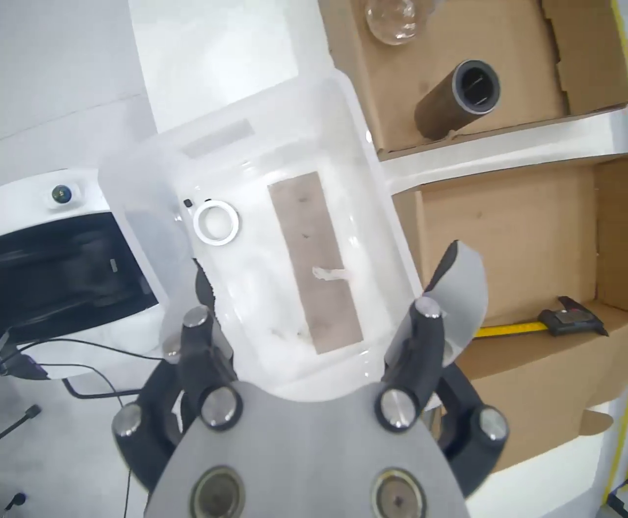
Q1. Can you tell if the small pale scrap at (330,273) is more than 200 mm away from the camera? (Y/N)
A1. Y

Q2. Can you tell if the brown strip at (314,259) is more than 130 mm away from the camera? (Y/N)
A2. Y

Q3. Can you tell if the surface at (116,393) is more than 2000 mm away from the camera? (Y/N)
A3. N

Q4. Can you tell if the surface at (376,333) is more than 590 mm away from the camera? (Y/N)
A4. N

Q5. Can you tell if the surface at (110,305) is more than 500 mm away from the camera? (Y/N)
A5. Y

